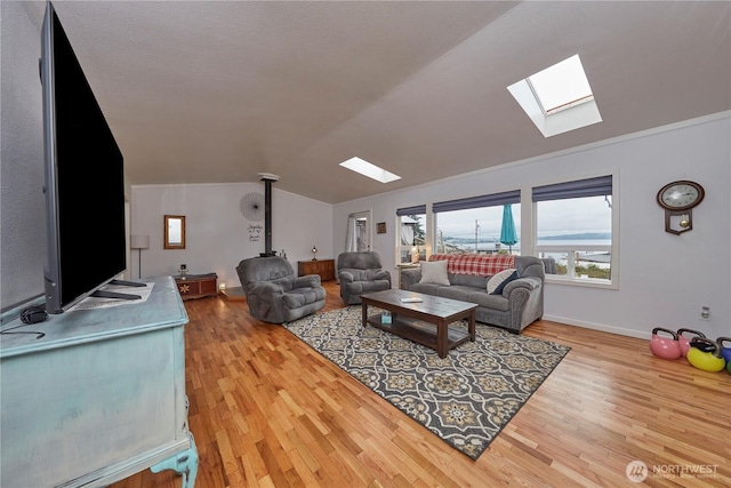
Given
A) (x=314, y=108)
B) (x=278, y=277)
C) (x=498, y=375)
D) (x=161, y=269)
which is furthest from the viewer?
(x=161, y=269)

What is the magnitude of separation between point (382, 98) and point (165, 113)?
2094 mm

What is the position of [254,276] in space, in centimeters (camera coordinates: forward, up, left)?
(348, -43, 150)

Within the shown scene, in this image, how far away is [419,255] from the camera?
17.2 ft

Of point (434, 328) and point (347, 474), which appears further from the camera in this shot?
point (434, 328)

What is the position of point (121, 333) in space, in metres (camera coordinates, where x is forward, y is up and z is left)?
(0.79, -0.27, 0.74)

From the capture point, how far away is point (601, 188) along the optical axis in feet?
9.90

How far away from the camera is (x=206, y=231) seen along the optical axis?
5.60m

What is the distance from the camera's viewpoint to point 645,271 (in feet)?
9.00

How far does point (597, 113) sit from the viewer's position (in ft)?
8.77

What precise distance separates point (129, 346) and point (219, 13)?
68.7 inches

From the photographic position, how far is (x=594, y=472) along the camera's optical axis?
4.06 feet

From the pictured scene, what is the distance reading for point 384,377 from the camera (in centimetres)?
204

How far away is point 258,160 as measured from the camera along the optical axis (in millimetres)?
4340

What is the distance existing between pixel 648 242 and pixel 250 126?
4521 millimetres

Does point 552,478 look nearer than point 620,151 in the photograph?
Yes

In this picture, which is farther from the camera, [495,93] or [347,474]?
[495,93]

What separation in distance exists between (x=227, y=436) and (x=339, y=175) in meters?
4.24

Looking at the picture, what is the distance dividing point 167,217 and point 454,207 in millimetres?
5578

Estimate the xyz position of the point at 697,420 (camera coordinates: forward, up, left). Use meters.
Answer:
(1.57, -1.07, -2.01)

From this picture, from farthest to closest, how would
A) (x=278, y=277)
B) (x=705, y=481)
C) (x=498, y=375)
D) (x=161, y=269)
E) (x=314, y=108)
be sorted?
(x=161, y=269) → (x=278, y=277) → (x=314, y=108) → (x=498, y=375) → (x=705, y=481)

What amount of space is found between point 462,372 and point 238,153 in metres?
4.04

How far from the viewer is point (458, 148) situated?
136 inches
